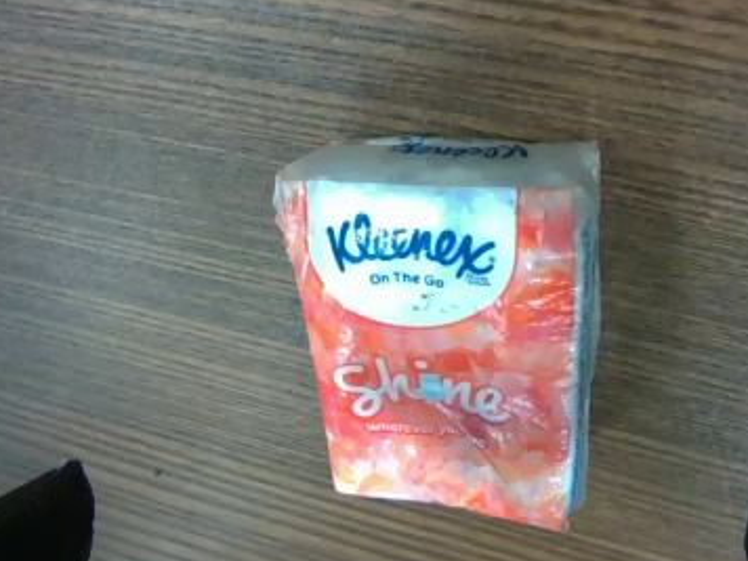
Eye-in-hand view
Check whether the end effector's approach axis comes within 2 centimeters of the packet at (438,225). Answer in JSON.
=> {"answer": false}
